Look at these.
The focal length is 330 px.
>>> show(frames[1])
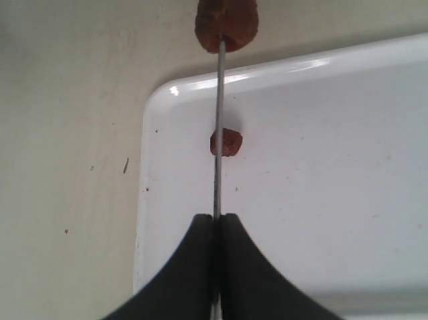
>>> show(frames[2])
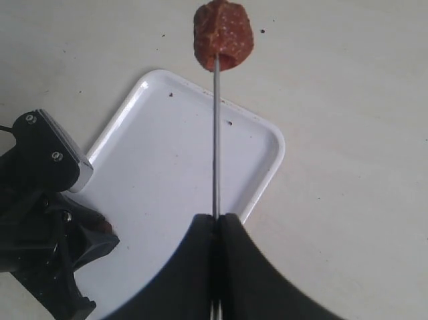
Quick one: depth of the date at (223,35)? 11.5cm
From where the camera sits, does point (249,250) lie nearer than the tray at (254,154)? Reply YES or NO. YES
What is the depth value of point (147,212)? 34.8cm
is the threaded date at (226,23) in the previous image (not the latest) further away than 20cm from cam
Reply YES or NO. NO
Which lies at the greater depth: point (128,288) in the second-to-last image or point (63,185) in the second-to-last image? point (63,185) in the second-to-last image
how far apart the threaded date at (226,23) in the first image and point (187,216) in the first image 16.8cm
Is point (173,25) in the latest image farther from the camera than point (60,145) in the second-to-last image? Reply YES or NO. YES
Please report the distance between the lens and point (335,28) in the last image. 35.1cm
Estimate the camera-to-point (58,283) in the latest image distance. 24.3cm
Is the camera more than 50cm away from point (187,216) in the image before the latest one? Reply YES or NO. NO
